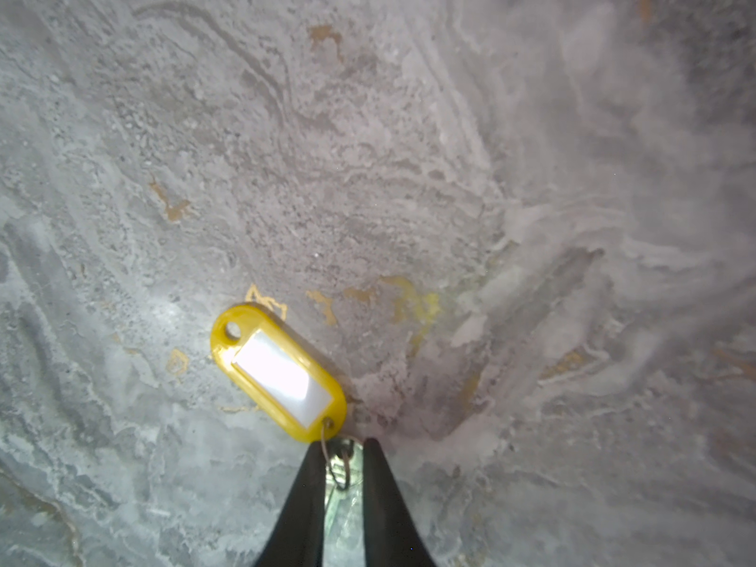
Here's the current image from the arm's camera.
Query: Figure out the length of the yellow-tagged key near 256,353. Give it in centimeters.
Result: 5.0cm
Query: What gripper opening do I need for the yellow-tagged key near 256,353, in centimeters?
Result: 2.2cm
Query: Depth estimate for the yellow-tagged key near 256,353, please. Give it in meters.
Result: 0.097m
